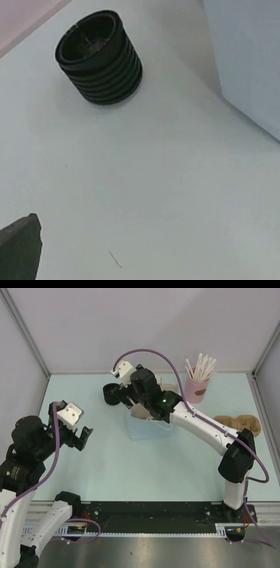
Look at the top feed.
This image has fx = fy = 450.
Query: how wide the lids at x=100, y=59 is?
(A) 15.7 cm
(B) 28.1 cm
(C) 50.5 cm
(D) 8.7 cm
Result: D
